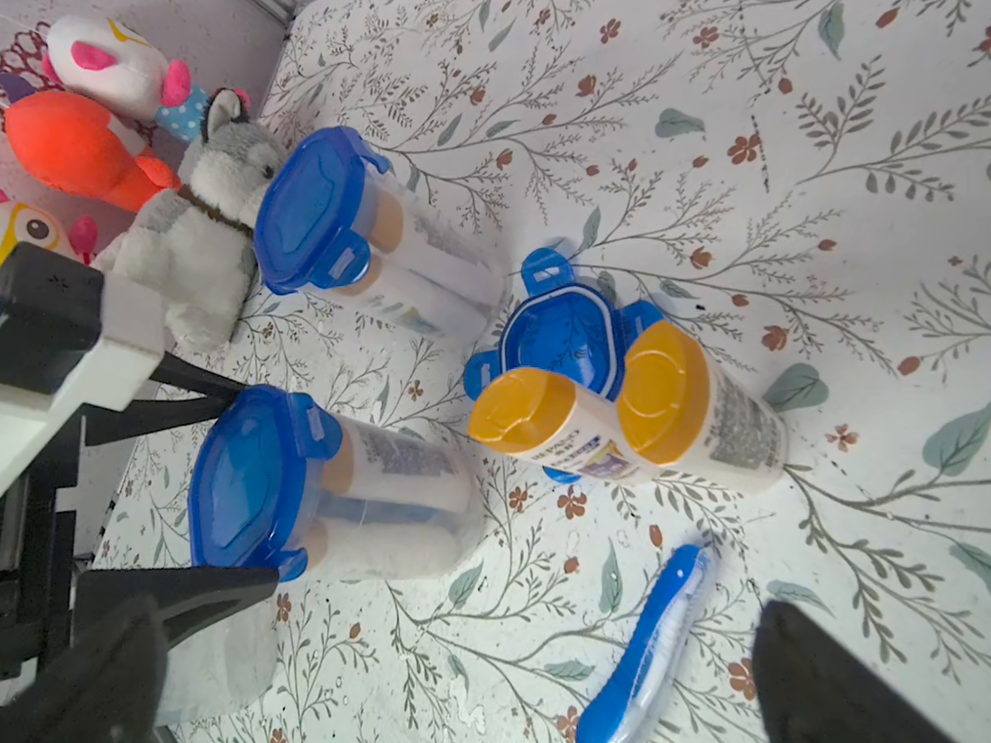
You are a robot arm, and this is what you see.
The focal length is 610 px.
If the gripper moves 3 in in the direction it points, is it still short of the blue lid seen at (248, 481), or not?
Yes.
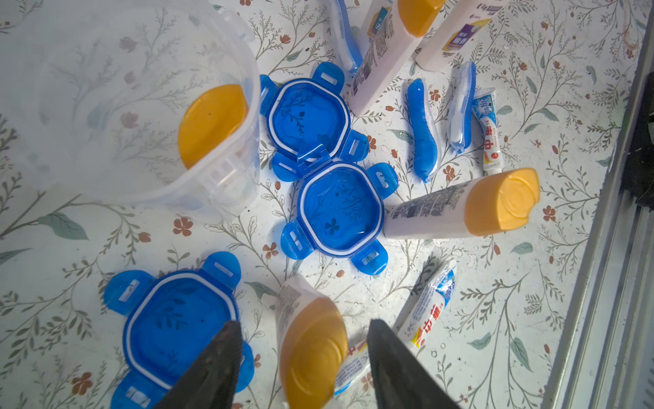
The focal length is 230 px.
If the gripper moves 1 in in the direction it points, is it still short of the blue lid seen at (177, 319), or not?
Yes.
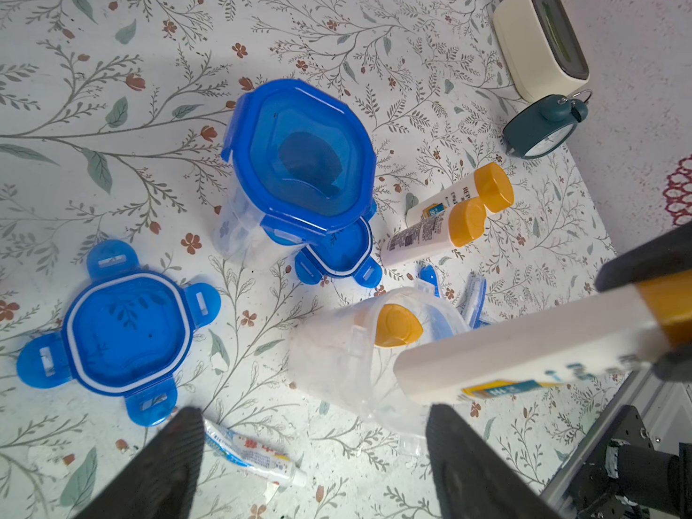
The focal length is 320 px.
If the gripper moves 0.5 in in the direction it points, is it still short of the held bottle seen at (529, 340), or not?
Yes.
